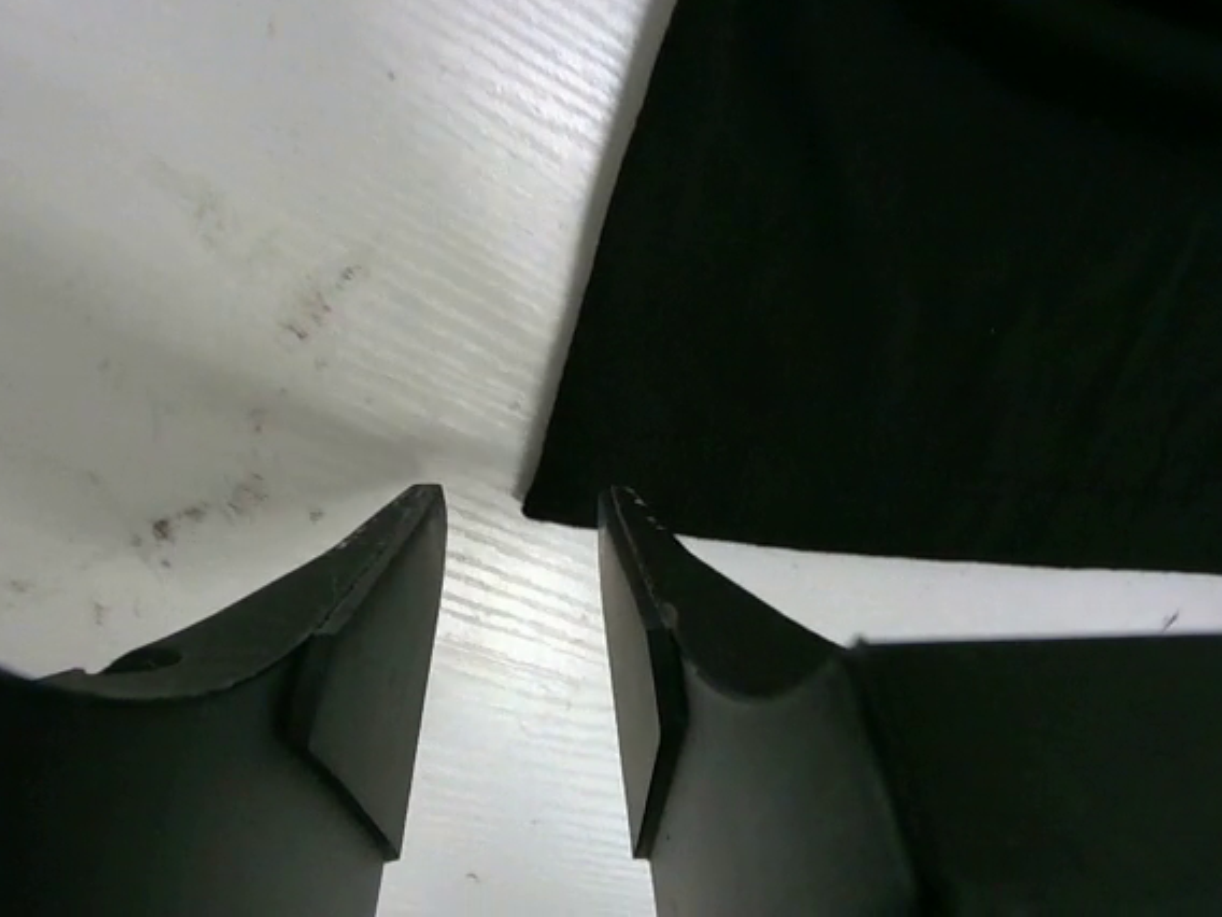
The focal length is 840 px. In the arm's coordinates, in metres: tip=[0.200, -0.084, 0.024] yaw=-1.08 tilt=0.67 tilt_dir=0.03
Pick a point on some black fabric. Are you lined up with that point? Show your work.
Black fabric: at (915, 304)
Spot straight below the gripper: (488, 471)
Offset right in the picture ≈ 0.096 m
Offset up in the picture ≈ 0.028 m
Picture right, in the arm's axes = (cos(yaw), sin(yaw)) = (cos(-1.08), sin(-1.08)) = (0.471, -0.882)
Picture up, in the arm's axes = (-sin(yaw), cos(yaw)) = (0.882, 0.471)
Move = offset right × picture right + offset up × picture up = 0.096 × (0.471, -0.882) + 0.028 × (0.882, 0.471) = (0.070, -0.071) m
Goal = tip + move = (0.200, -0.084) + (0.070, -0.071) = (0.270, -0.155) m
Distance to move = √(0.070² + (-0.071)²) = 0.100 m
Lined up (within 0.02 m)? 0.100 ≥ 0.02, so no
